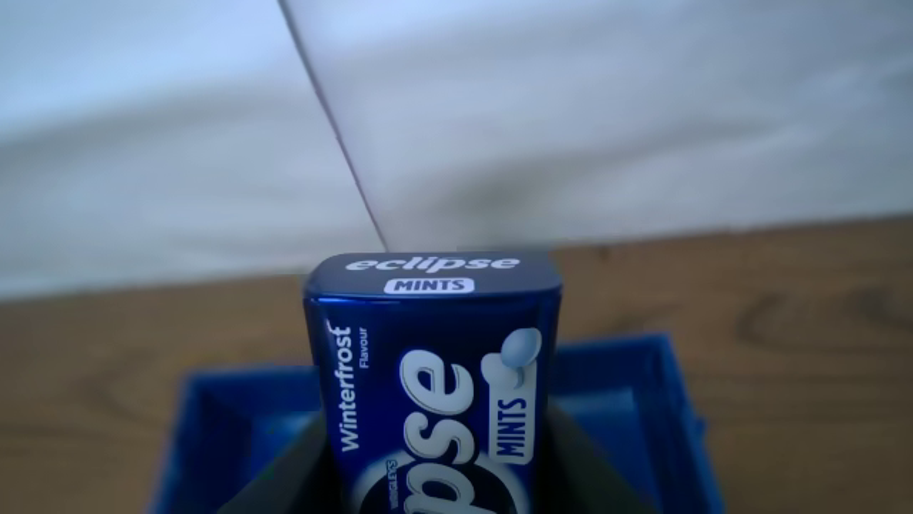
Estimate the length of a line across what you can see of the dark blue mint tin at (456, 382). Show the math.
Physical size ~ 3.4 cm
Endpoints: (320, 382), (547, 382)
Size in the image = 547 - 320 = 227 px
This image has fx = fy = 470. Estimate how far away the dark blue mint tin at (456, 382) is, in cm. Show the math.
Distance from the camera = focal length * physical size / size in the image = 470 * 3.4 / 227 = 7.0 cm
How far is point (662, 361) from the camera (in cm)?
27.0
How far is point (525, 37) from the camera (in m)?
0.239
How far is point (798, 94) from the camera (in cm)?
27.1
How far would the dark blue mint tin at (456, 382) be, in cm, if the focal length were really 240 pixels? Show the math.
Distance from the camera = focal length * physical size / size in the image = 240 * 3.4 / 227 = 3.6 cm
